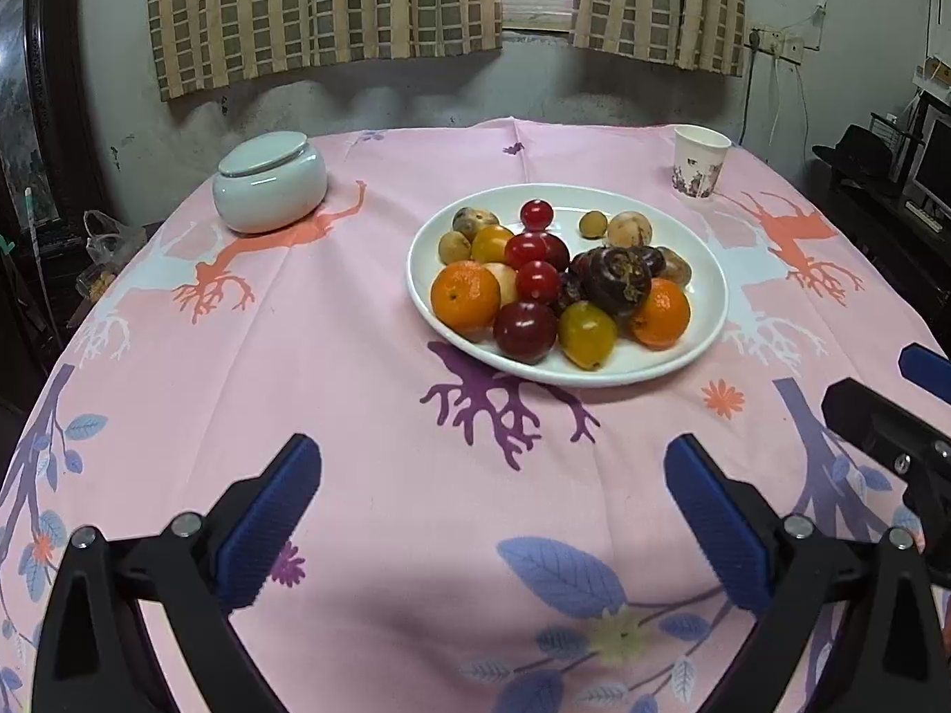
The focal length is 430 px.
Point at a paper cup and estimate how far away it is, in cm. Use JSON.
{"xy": [700, 148], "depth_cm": 41.3}
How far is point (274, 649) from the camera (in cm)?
14.1
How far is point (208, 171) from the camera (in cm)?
100.7
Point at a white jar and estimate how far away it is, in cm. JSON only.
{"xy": [270, 180], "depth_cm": 38.4}
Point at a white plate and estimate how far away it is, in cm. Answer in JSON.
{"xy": [504, 205], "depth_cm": 40.7}
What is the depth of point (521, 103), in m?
1.012
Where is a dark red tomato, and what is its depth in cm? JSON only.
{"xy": [523, 326], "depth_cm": 26.0}
